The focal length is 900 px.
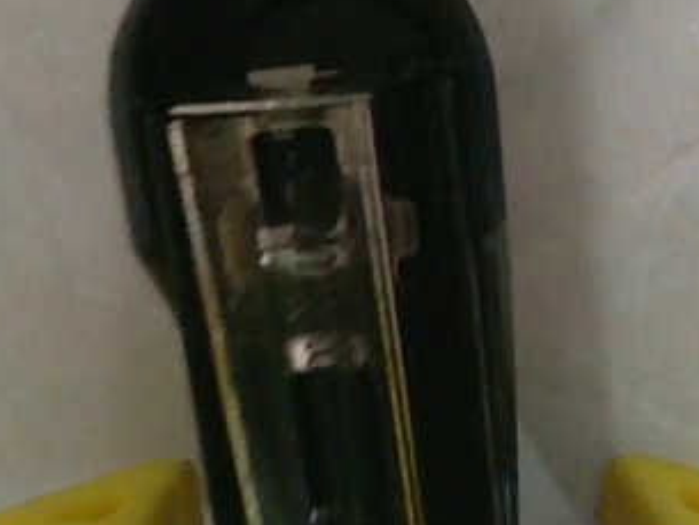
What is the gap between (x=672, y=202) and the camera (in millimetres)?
85

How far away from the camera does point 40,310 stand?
0.097 m

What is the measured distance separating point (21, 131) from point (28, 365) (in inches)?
1.01

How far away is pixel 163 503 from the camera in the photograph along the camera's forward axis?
3.32 inches

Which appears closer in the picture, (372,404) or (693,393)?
(372,404)

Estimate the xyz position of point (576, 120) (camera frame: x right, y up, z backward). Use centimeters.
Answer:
(2.2, 1.4, -8.4)

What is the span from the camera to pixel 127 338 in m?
0.097

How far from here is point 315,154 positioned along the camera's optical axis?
2.53 inches

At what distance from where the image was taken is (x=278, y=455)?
0.236 feet

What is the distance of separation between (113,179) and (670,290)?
0.186ft

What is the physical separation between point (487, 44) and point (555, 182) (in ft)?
0.049

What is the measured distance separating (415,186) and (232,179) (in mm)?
14

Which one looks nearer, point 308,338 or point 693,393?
point 308,338

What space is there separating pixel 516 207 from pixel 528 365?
0.054 ft

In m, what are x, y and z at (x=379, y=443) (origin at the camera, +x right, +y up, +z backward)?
(0.002, -0.014, -0.072)

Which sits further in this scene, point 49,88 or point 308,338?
point 49,88

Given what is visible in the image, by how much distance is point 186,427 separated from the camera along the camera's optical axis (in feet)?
0.326

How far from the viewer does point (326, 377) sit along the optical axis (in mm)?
70

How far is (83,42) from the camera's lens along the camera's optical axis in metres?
0.088

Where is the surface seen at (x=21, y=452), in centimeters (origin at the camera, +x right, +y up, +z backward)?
(-3.6, -2.1, -10.3)

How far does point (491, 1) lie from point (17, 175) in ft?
0.167
